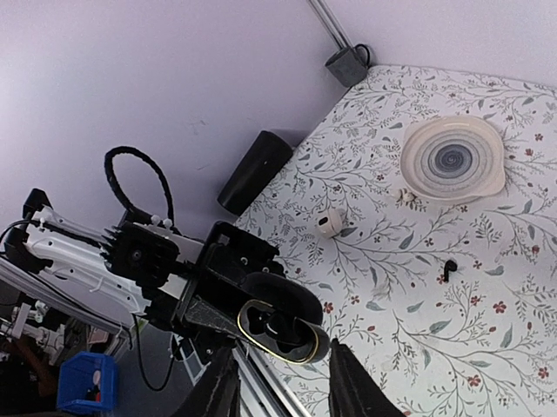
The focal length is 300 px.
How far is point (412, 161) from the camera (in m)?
0.481
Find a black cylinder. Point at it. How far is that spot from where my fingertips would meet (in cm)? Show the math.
Where the fingertips would meet: pixel (283, 358), depth ≈ 9.3 cm
Black cylinder: pixel (270, 152), depth ≈ 68.7 cm
Ahead = object depth - fingertip depth = 68.7 - 9.3 = 59.4 cm
Right of the fingertips ≈ -2.4 cm
Down from the fingertips ≈ -17.9 cm
Distance = √(ahead² + right² + down²) = √(59.4² + (-2.4)² + (-17.9)²) = 62.1 cm
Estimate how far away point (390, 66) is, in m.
0.697
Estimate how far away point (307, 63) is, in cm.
73.6
